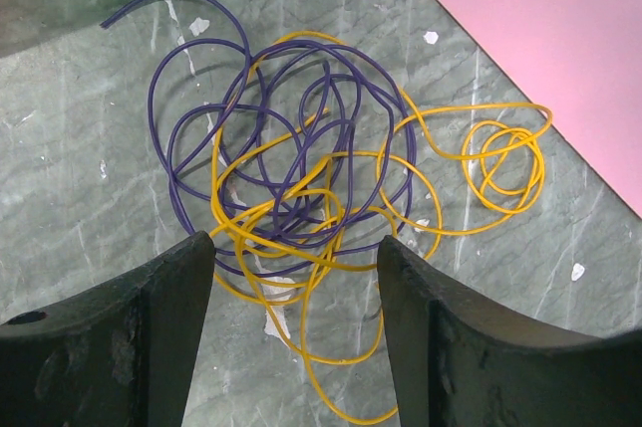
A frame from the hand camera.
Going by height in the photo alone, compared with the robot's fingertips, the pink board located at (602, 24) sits higher.
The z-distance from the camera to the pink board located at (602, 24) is 239 mm.
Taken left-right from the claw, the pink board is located 168 mm right.
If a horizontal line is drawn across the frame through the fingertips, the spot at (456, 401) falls below it.
